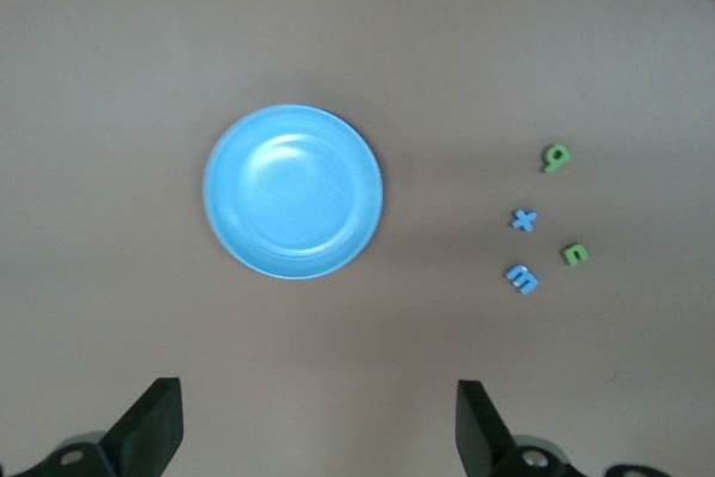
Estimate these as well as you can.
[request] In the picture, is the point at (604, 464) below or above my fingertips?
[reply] below
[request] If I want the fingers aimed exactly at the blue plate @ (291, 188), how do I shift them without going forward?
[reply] 56 mm to the left / 77 mm up
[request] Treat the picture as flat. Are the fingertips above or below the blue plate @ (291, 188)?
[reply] below
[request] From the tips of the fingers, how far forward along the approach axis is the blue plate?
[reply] roughly 392 mm
